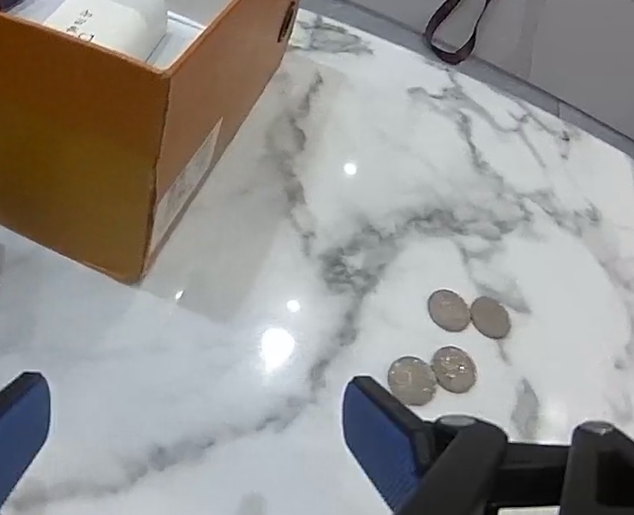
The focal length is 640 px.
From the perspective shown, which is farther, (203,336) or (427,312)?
(427,312)

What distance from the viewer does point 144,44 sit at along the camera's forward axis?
35.1 centimetres

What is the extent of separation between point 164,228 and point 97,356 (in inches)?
2.44

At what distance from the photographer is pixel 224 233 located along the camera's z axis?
30.7 cm

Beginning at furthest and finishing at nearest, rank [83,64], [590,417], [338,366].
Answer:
[590,417] > [338,366] > [83,64]

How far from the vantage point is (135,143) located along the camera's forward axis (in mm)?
211

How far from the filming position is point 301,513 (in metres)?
0.234

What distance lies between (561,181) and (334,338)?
0.757ft

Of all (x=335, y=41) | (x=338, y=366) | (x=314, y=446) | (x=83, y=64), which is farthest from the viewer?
(x=335, y=41)

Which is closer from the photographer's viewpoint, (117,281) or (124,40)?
(117,281)

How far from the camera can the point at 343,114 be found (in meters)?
0.394

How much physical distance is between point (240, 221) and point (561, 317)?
0.186m

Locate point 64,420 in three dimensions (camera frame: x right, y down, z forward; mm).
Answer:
(-94, 63, 226)

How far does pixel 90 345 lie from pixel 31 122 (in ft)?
0.306

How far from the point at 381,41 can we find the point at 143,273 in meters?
0.288

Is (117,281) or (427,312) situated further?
(427,312)

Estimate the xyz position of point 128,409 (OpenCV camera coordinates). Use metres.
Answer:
(-0.072, 0.060, 0.238)

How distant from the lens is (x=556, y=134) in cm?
46.2

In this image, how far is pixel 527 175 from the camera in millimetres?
414

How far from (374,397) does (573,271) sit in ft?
0.945

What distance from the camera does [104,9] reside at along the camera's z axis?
0.342 m

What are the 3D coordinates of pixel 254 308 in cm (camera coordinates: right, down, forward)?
(-2.8, 2.3, 28.6)

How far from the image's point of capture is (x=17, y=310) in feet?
0.810
